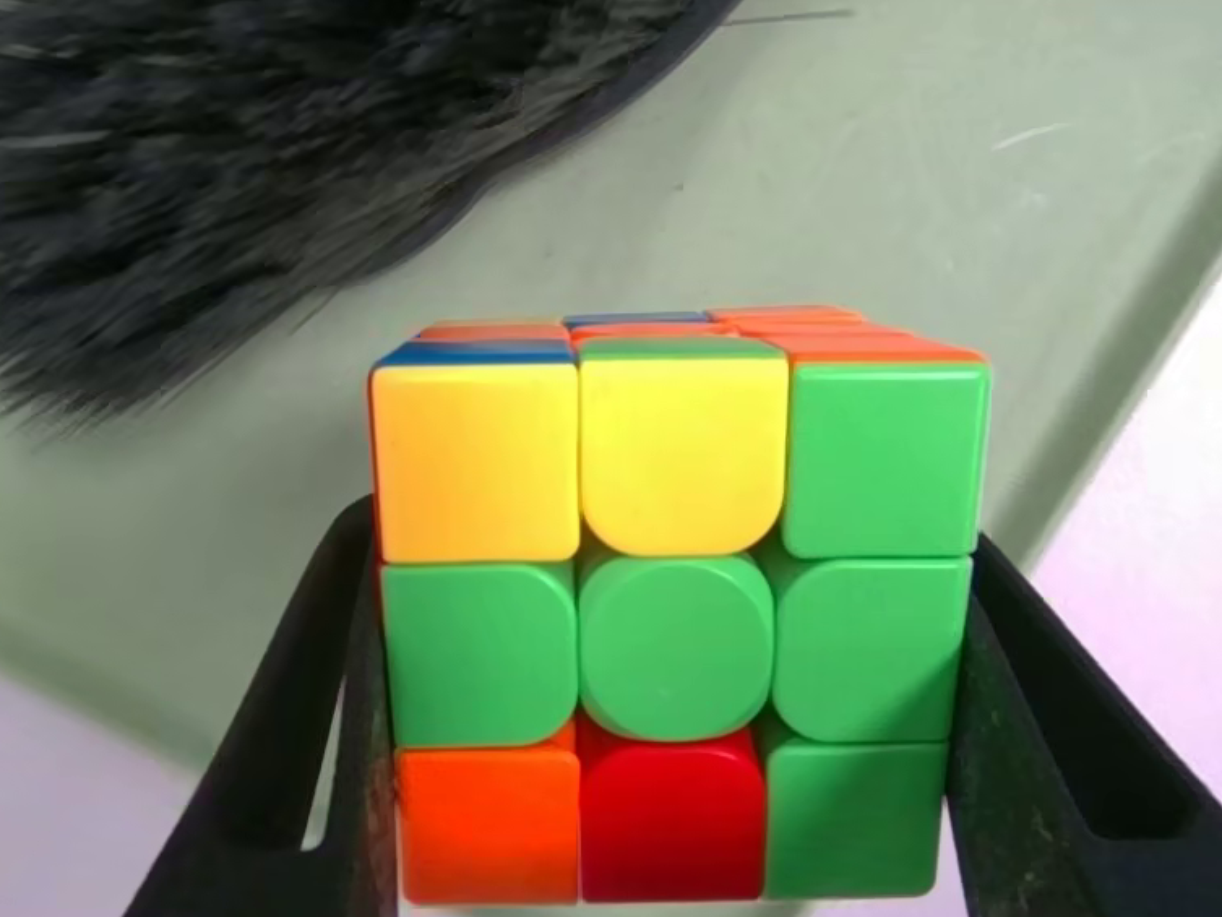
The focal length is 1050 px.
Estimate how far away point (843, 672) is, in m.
0.109
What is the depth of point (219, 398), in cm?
22.0
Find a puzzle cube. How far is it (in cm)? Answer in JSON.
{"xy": [675, 624], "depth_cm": 10.6}
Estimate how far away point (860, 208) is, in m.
0.205
